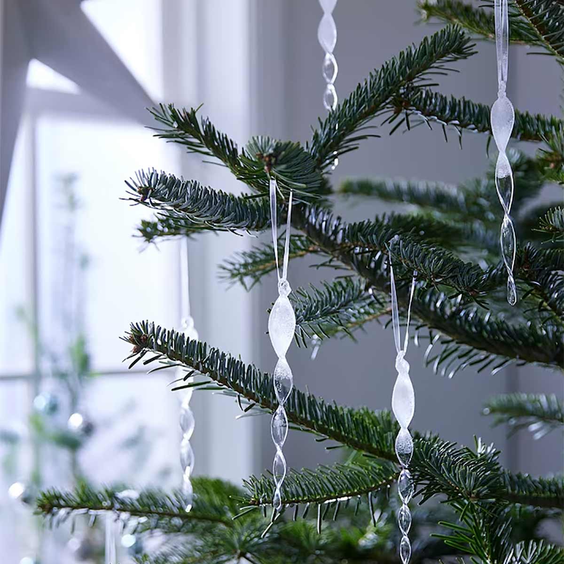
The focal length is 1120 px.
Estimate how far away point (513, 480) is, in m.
0.833
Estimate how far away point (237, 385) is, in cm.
75.3
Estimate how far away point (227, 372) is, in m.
0.751
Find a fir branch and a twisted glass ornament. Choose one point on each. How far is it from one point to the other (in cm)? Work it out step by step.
Fir branch: pixel (262, 389), depth ≈ 75.6 cm
Twisted glass ornament: pixel (279, 346), depth ≈ 68.0 cm
Difference across the image ≈ 3.6 cm
Depth difference = 75.6 - 68.0 = 7.6 cm
Distance = sqrt(difference across the image^2 + depth difference^2) = sqrt(3.6^2 + 7.6^2) = 8.4 cm
